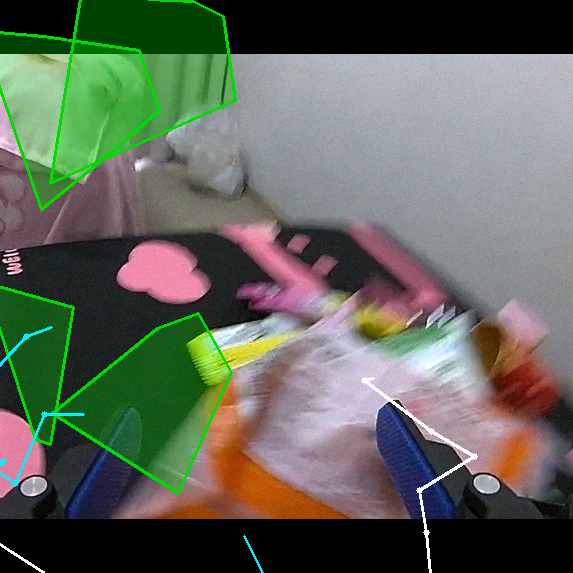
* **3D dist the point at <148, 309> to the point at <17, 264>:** 13.2 centimetres
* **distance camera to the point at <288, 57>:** 136.9 centimetres
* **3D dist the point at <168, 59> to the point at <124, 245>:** 191.8 centimetres
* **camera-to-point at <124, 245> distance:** 33.6 centimetres
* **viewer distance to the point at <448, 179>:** 84.8 centimetres
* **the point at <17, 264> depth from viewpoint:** 26.8 centimetres
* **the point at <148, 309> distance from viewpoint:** 27.4 centimetres
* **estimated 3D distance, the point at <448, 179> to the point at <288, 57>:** 93.5 centimetres
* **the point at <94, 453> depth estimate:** 7.8 centimetres
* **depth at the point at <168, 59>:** 174.8 centimetres
